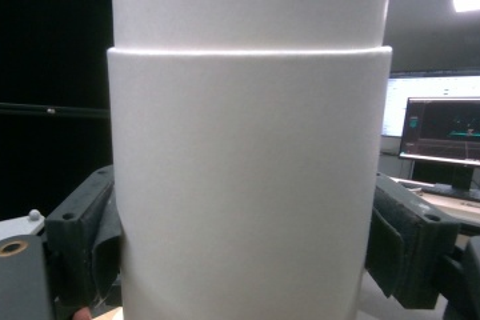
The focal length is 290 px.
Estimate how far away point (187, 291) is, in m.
0.061
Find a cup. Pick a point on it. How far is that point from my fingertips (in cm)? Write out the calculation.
Where the fingertips would meet: pixel (229, 182), depth ≈ 11.2 cm
Cup: pixel (247, 180), depth ≈ 5.3 cm
Ahead = object depth − fingertip depth = 5.3 − 11.2 = -5.9 cm
Right of the fingertips ≈ -0.1 cm
Down from the fingertips ≈ -0.5 cm
Distance = √(ahead² + right² + down²) = √((-5.9)² + (-0.1)² + (-0.5)²) = 5.9 cm
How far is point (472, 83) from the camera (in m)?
3.628
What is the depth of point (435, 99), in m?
1.639
